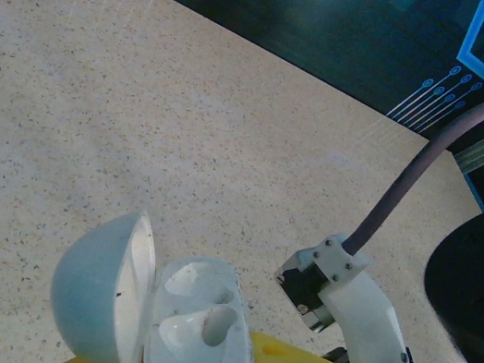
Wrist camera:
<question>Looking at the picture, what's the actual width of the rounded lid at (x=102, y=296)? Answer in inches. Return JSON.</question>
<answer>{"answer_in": 0.8}</answer>
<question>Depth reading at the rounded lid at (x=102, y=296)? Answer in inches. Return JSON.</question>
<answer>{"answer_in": 2.3}</answer>
